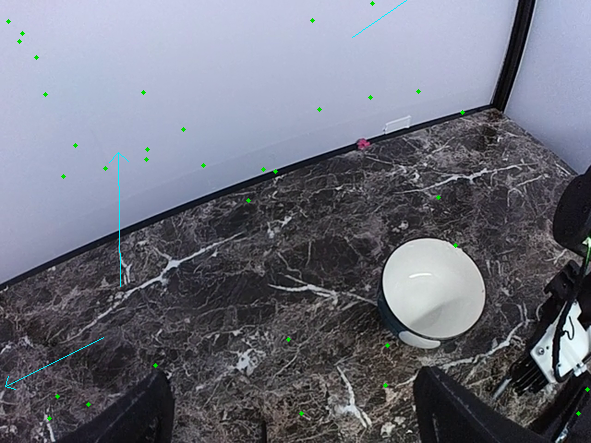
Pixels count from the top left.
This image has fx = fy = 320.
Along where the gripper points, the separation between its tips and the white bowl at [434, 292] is 0.201 metres.
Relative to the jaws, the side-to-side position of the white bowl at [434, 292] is 0.160 metres right.
